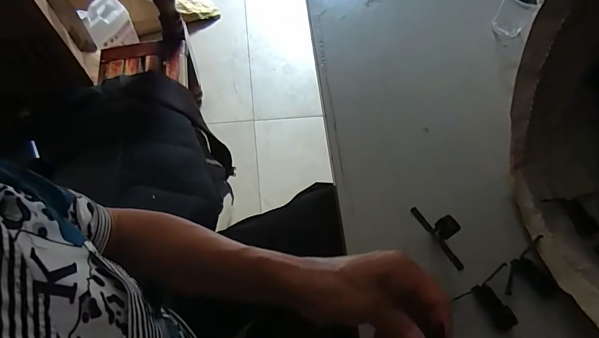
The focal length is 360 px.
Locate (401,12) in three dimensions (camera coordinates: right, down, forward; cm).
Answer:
(18.1, -27.9, 64.0)

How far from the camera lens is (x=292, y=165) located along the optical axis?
3.510 ft

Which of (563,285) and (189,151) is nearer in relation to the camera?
(563,285)

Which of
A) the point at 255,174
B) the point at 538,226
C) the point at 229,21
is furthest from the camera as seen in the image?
the point at 229,21

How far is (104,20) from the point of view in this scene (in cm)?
111.3

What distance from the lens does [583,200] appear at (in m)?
0.452

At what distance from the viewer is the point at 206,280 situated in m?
0.331

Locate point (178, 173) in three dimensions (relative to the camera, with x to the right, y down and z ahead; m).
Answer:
(-0.237, 0.009, 0.695)

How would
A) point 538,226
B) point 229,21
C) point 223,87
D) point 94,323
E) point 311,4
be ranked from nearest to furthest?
1. point 94,323
2. point 538,226
3. point 311,4
4. point 223,87
5. point 229,21

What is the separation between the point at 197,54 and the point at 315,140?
0.588 metres

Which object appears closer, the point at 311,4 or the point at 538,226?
the point at 538,226

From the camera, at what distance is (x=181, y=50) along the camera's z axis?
910 mm

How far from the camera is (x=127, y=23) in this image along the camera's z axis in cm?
117.8

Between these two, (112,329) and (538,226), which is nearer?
(112,329)

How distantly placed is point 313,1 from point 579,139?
1.455ft

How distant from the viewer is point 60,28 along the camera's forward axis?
741mm

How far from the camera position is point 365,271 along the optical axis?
0.269 metres

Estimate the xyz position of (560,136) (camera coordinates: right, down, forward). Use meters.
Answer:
(0.341, -0.042, 0.474)

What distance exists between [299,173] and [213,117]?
36.1 centimetres

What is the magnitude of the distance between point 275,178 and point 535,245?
730 mm

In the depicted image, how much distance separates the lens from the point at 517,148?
45.6 cm

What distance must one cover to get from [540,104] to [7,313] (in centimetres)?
57.3
